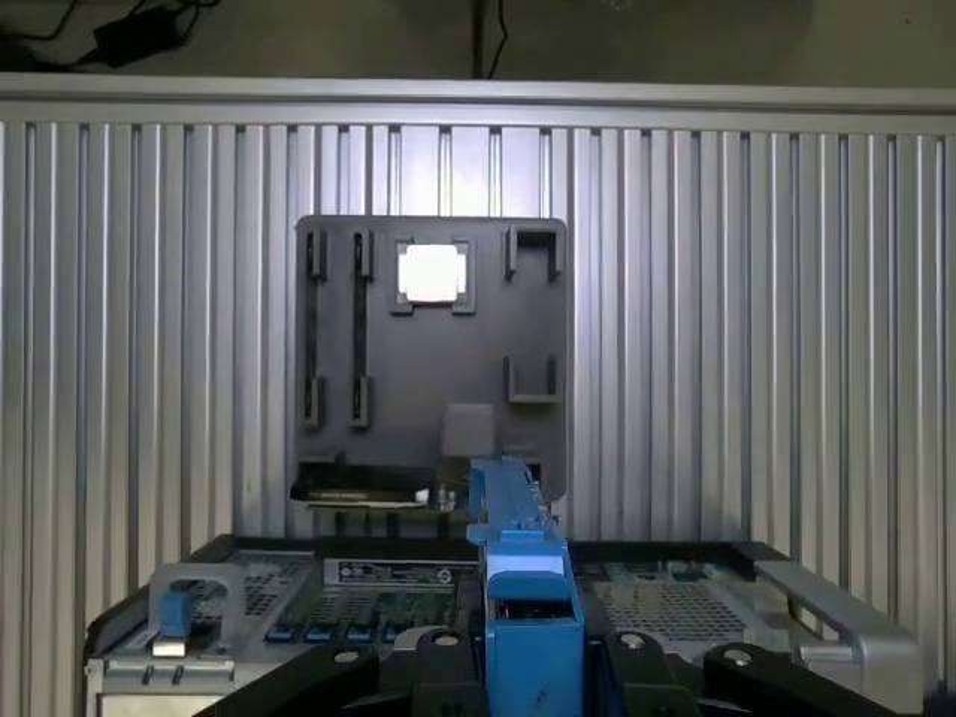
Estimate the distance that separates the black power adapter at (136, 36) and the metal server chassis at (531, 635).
approx. 1.586 metres

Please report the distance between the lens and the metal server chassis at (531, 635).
approx. 0.116 metres

